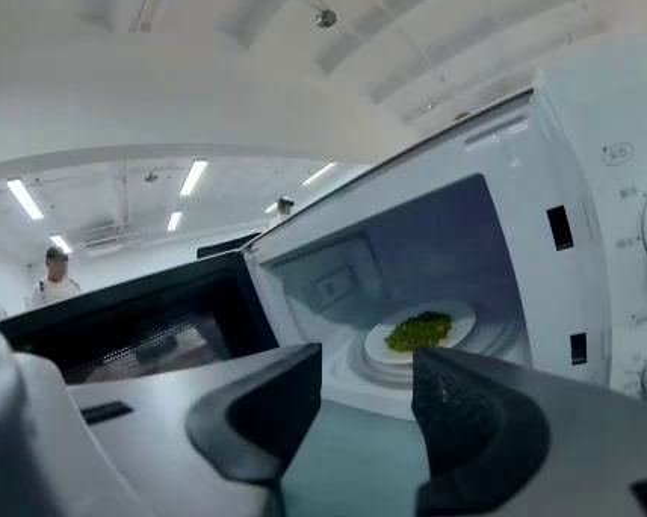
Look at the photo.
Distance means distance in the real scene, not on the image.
pixel column 277, row 150 / pixel column 277, row 24 distance: 1.54 metres
pixel column 290, row 103/pixel column 227, row 389 farther from lens: pixel column 290, row 103
pixel column 294, row 295 depth: 0.35 metres
pixel column 339, row 114 z-depth: 3.12 metres
closer one (pixel column 277, row 24, pixel column 369, row 374): pixel column 369, row 374
